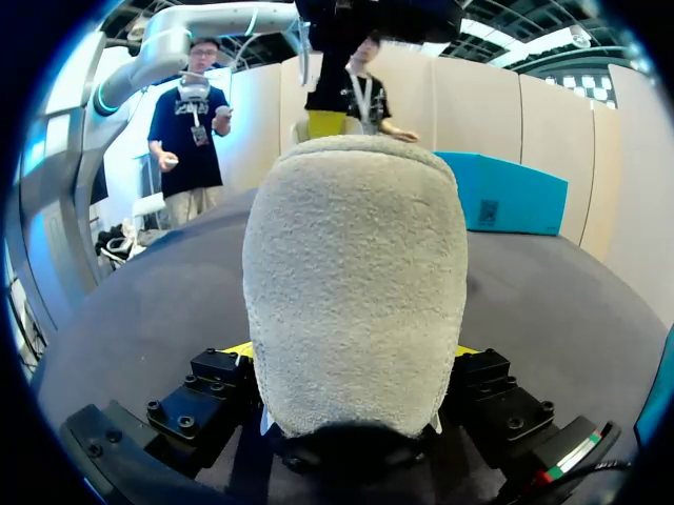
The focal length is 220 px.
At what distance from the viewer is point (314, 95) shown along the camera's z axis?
16.2cm

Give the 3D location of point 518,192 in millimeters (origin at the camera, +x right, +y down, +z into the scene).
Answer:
(319, -128, 322)

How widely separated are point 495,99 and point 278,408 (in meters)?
2.18

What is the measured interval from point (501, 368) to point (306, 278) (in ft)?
0.26

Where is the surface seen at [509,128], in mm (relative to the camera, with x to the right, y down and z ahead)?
(1337, -1107, 1286)

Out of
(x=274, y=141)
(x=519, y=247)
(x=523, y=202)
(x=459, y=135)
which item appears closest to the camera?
(x=519, y=247)

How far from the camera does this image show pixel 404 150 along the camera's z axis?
57 millimetres

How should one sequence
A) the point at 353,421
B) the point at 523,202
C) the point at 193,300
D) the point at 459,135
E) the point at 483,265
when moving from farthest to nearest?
the point at 459,135
the point at 523,202
the point at 483,265
the point at 193,300
the point at 353,421

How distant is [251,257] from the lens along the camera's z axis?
2.28 inches

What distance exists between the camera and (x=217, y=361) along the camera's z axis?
0.224 ft

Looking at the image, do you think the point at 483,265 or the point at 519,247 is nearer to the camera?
the point at 483,265

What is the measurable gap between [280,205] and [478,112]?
6.722 feet

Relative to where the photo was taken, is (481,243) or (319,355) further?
(481,243)

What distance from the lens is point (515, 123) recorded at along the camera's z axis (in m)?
1.24

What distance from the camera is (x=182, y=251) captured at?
28.9 cm

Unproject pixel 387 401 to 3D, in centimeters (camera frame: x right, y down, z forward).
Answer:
(0.9, 3.9, 5.1)

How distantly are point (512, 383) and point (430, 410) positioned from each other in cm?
3.6

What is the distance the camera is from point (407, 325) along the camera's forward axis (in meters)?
0.05

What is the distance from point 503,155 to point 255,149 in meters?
2.18

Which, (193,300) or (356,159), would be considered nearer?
(356,159)

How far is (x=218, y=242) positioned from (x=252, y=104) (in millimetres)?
1881

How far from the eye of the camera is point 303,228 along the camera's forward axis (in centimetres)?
5.4

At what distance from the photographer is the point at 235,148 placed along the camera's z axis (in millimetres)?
1619
